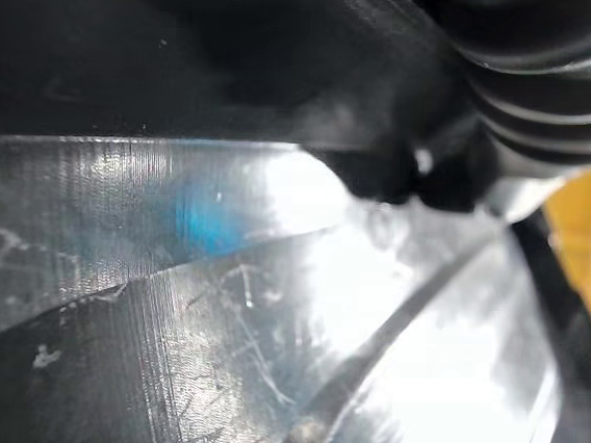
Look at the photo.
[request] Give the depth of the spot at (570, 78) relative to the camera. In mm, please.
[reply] 75 mm
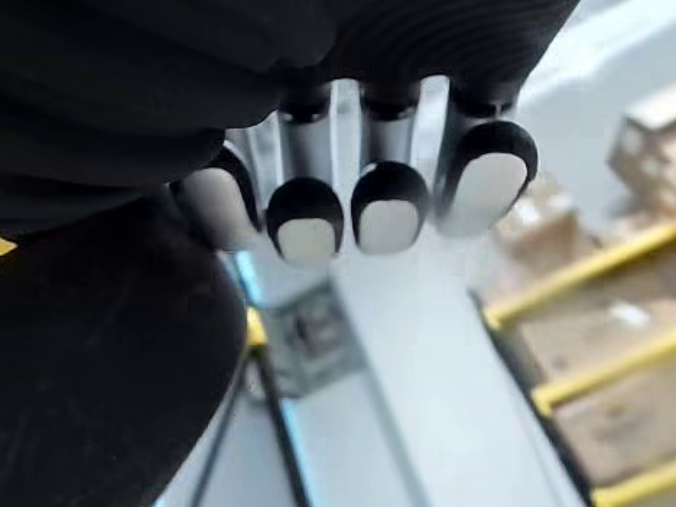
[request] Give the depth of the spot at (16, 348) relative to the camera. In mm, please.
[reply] 66 mm
